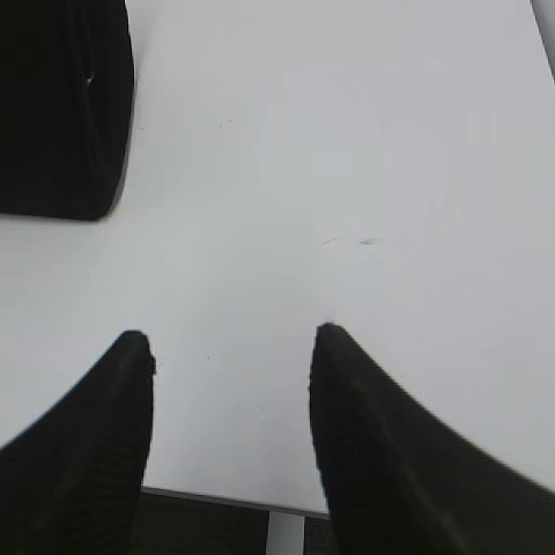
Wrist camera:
- Under 20 in from my fingertips to the bag at x=31, y=104?
- yep
